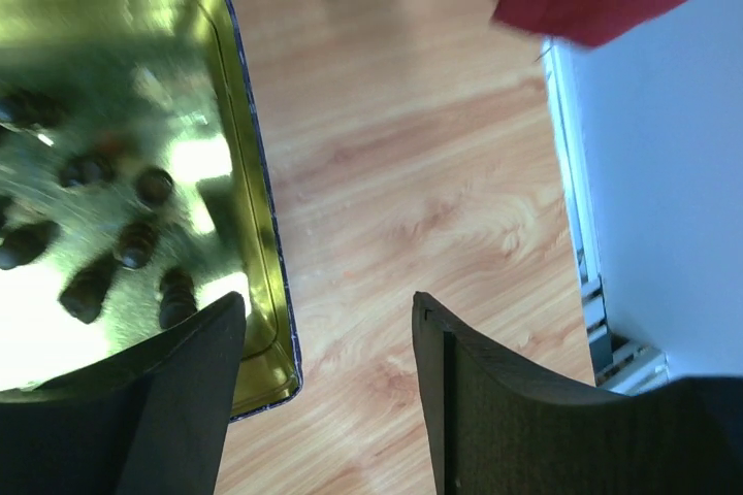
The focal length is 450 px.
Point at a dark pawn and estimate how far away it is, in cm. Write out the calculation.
Location: (26, 242)
Opposite edges: (18, 228), (34, 259)
Apparent size = √((34 - 18)² + (259 - 228)²) = 35 px
Real size ≈ 1.4 cm
Depth = focal length × real size / apparent size = 450 × 1.4 / 35 = 18.0 cm
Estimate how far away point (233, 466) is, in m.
0.245
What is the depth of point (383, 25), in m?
0.231
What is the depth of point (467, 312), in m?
0.288
